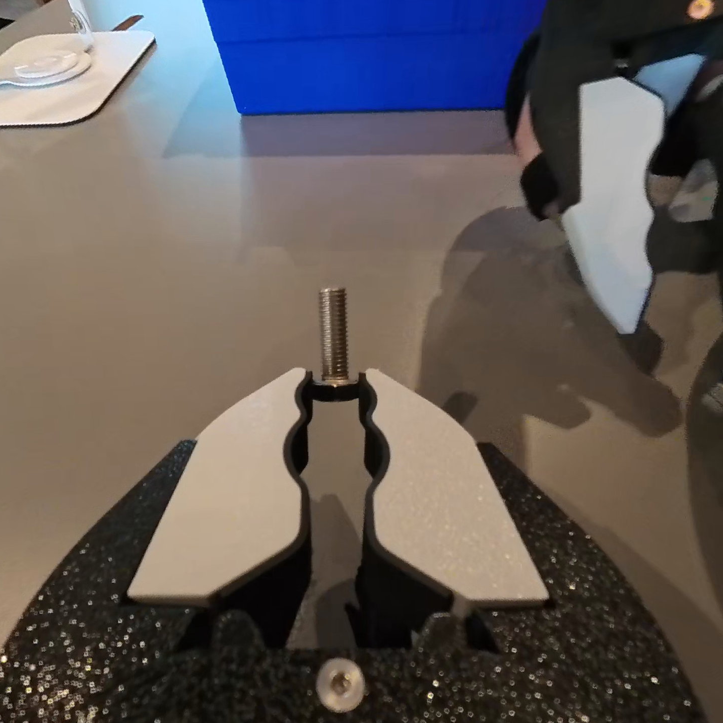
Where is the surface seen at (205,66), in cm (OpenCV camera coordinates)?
(-16.5, -30.3, 45.0)

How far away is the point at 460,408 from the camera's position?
19.1 centimetres

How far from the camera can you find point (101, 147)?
0.35m

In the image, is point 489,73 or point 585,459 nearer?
point 585,459

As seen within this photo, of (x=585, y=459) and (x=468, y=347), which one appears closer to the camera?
(x=585, y=459)

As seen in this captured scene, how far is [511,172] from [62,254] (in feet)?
1.03

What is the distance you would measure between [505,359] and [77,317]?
0.777 ft

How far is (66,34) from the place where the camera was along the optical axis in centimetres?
52.8

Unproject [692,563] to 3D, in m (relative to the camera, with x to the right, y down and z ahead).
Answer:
(0.120, 0.075, 0.150)

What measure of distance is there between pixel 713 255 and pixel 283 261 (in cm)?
24.7

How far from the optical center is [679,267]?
0.817 feet

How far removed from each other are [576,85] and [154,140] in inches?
12.89

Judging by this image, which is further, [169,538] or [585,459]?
[585,459]

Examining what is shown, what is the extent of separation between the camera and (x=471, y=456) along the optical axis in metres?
0.09

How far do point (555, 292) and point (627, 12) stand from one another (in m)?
0.12

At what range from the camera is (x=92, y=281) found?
246 mm

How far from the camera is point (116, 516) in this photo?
0.07 m

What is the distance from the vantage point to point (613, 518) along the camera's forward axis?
159 mm

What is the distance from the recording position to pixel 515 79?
21.6 cm

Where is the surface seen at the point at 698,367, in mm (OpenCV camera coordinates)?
(160, 5, 206)

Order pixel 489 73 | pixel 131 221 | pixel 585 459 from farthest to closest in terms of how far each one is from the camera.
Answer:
pixel 489 73 > pixel 131 221 > pixel 585 459

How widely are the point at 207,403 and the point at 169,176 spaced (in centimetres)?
21.7

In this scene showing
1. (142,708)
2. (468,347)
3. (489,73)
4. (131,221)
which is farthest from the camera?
(489,73)
